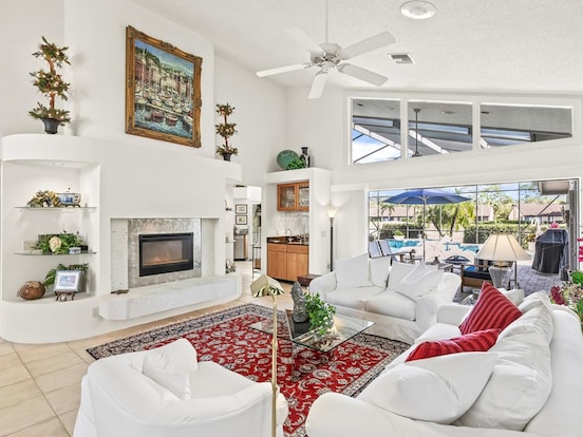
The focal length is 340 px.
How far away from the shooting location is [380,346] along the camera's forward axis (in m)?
3.52

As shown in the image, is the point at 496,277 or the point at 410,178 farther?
the point at 410,178

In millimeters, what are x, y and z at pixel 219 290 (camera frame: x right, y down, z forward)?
(-1084, 1084, 5152)

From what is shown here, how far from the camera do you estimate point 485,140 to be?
5.23 meters

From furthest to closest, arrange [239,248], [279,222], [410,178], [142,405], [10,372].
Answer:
[239,248], [279,222], [410,178], [10,372], [142,405]

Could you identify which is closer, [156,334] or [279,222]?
[156,334]

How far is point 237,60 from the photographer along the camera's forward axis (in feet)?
21.1

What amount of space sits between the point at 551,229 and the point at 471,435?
5058 millimetres

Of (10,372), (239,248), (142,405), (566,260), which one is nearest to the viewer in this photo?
(142,405)

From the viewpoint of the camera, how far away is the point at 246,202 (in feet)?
33.9

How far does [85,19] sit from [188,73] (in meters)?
1.49

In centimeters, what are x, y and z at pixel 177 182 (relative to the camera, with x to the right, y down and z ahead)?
(-166, -53, 503)

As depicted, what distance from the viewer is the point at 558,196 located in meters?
4.90

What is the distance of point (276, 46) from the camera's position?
5.27 m

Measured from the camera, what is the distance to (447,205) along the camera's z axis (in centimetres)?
629

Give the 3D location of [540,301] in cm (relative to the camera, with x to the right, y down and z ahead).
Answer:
(159, 53, 219)

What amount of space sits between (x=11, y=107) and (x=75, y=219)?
151 centimetres

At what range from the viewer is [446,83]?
508cm

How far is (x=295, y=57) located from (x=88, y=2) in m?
2.90

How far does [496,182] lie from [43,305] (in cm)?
608

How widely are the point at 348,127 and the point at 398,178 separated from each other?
154cm

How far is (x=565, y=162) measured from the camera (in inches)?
177

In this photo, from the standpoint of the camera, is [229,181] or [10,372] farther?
[229,181]
